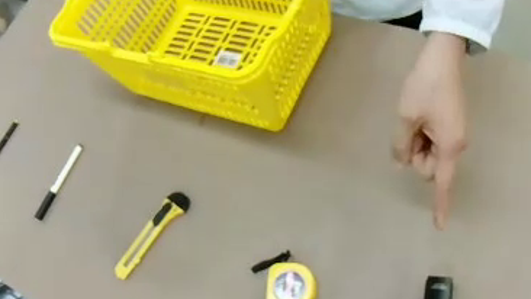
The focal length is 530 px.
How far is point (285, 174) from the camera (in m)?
0.697
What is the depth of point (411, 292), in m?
0.601
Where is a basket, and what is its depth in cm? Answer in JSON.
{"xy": [203, 12], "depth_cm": 83.8}
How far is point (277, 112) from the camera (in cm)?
66.6
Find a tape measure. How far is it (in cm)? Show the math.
Location: (290, 285)
Endpoints: (267, 288), (315, 288)
Span in the image = 315 - 267 = 48 px
True span ≈ 5.7 cm
Depth = focal length × true span / span in the image = 530 × 5.7 / 48 = 62.9 cm
